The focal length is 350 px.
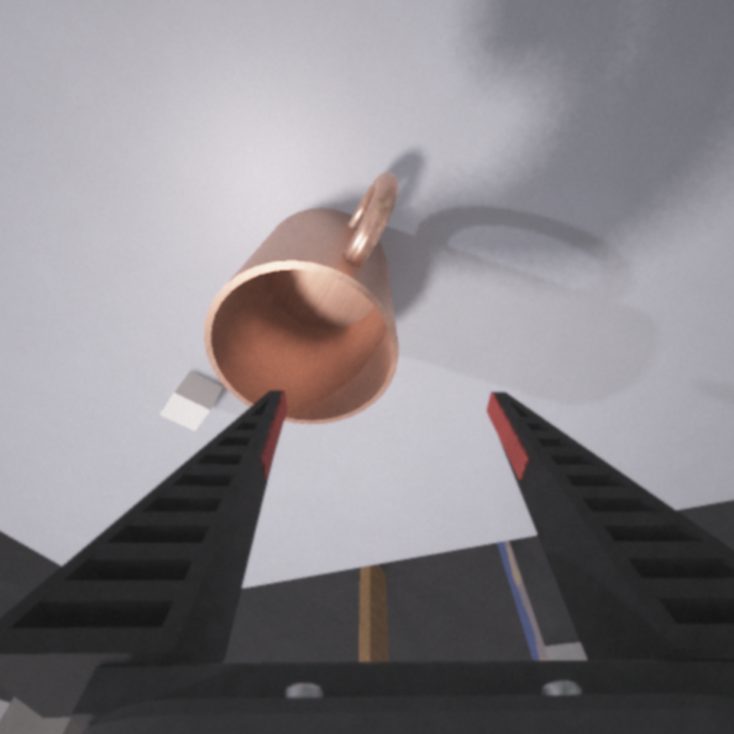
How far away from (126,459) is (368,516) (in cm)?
26.7

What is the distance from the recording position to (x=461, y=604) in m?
2.00

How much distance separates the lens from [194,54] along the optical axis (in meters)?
0.17

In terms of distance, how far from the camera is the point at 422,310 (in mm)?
258

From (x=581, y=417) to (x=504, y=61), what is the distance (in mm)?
282

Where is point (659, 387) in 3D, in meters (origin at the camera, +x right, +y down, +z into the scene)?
(0.252, 0.017, 0.301)

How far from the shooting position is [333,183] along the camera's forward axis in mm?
207

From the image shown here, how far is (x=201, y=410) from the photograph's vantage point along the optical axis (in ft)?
0.91

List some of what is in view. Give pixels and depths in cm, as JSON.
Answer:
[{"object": "cube", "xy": [191, 401], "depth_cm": 27.2}, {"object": "mug", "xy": [311, 313], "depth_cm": 25.5}]

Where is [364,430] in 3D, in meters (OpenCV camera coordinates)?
(-0.003, 0.060, 0.333)

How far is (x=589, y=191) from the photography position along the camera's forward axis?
0.21m

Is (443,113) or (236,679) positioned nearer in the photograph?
(236,679)

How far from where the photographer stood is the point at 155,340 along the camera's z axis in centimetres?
27.4

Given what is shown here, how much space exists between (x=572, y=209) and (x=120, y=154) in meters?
0.28

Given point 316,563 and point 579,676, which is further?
point 316,563

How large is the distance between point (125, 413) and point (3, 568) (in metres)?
2.35

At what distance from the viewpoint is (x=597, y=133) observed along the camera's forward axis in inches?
7.58
